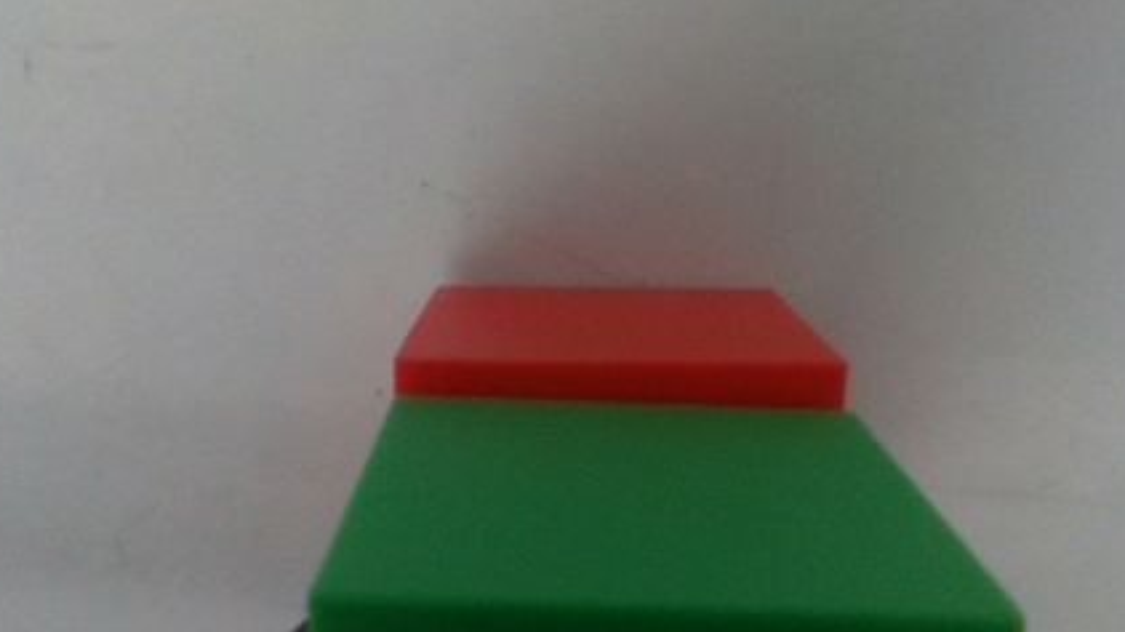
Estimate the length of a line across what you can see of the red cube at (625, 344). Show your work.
True size ≈ 5.2 cm
Endpoints: (407, 337), (836, 351)
Size in pixels = √((836 − 407)² + (351 − 337)²) = 429 px
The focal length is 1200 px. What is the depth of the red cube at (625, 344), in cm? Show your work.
Depth = focal length × true size / size in pixels = 1200 × 5.2 / 429 = 14.5 cm
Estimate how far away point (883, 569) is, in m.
0.099
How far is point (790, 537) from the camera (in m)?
0.104
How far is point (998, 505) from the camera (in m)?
0.175
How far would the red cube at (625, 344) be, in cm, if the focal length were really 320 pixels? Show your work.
Depth = focal length × true size / size in pixels = 320 × 5.2 / 429 = 3.9 cm
